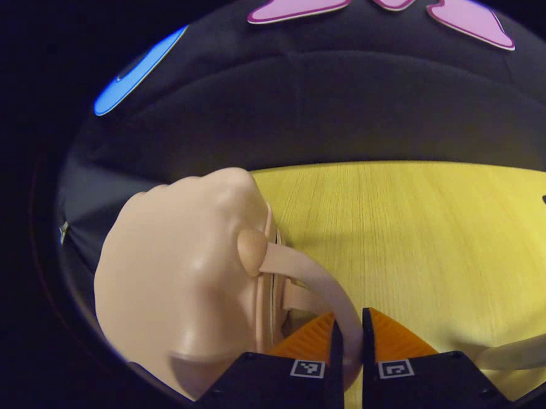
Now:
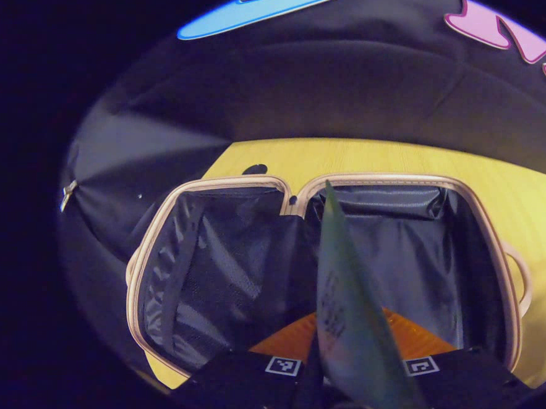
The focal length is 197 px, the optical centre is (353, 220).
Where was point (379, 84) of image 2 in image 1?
[233, 114]
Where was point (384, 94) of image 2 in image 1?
[243, 122]
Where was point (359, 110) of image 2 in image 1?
[234, 143]
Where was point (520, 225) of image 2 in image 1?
[445, 246]
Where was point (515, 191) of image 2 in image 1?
[446, 197]
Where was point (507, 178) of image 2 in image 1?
[435, 181]
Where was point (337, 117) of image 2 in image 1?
[224, 153]
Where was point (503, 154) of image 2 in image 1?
[430, 151]
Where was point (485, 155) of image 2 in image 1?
[403, 157]
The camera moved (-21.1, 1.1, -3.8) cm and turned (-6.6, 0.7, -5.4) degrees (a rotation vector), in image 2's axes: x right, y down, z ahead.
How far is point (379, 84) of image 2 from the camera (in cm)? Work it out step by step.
Match in image 1: (233, 114)
Lens distortion: too large to triangulate
Depth ≈ 23.7 cm
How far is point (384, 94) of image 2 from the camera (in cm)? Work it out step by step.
Match in image 1: (243, 122)
Lens distortion: too large to triangulate
Depth ≈ 25.8 cm
